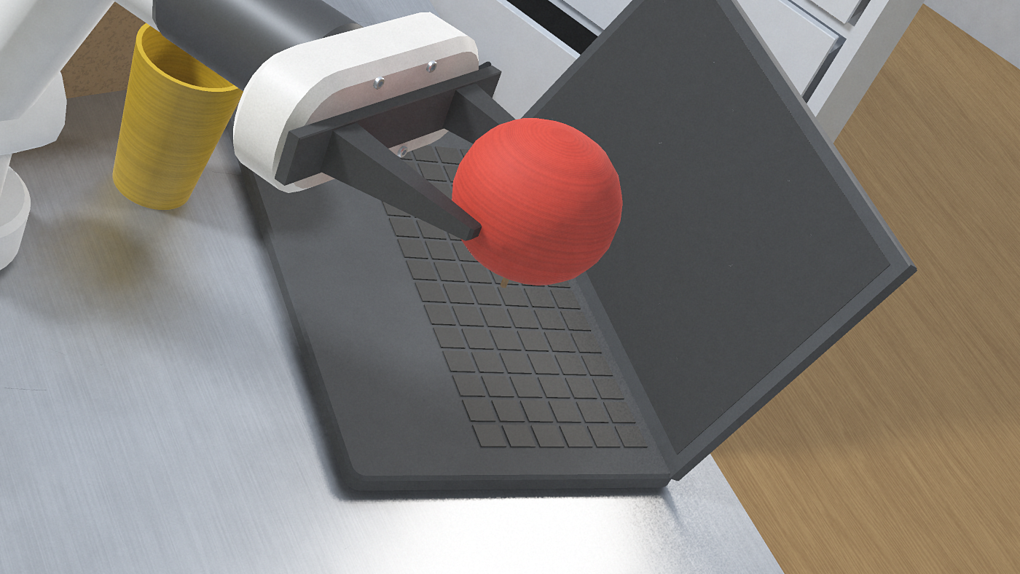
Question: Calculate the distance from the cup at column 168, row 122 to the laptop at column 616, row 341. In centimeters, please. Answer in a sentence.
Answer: The distance from the cup at column 168, row 122 to the laptop at column 616, row 341 is 30.2 cm.

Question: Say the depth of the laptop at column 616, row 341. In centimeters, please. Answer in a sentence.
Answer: The scene depth at the laptop at column 616, row 341 is 106.8 cm.

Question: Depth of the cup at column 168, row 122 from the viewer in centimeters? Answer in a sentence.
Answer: From the viewpoint of this photo, the cup at column 168, row 122 is 97.0 cm away.

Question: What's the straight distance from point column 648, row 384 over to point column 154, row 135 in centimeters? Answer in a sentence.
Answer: The distance separating point column 648, row 384 and point column 154, row 135 is roughly 32.4 cm.

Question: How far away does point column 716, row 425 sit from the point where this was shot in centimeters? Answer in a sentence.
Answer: Judging by eye, point column 716, row 425 is 99.3 cm from the camera.

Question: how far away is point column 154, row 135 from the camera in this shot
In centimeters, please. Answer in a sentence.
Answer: From the viewpoint of this photo, point column 154, row 135 is 97.9 cm away.

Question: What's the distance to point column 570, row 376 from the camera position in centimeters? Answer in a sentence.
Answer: In this image, the depth of point column 570, row 376 is roughly 103.5 cm.

